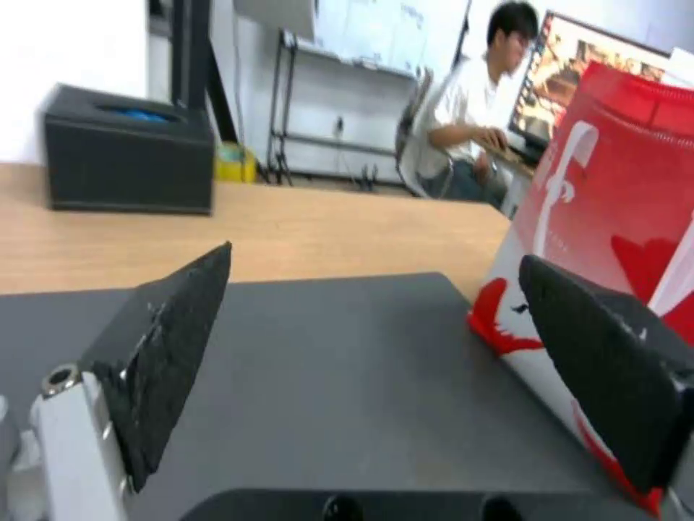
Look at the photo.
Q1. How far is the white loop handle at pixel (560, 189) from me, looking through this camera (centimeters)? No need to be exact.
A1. 35 centimeters

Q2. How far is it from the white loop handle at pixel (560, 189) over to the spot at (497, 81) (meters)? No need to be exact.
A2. 1.89 meters

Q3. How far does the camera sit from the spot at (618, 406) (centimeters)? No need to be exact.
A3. 8 centimeters

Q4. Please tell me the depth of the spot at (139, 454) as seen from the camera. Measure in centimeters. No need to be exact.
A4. 7 centimeters

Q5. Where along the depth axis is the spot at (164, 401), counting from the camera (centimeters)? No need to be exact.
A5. 8 centimeters

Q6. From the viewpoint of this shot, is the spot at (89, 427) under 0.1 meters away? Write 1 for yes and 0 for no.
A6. 1

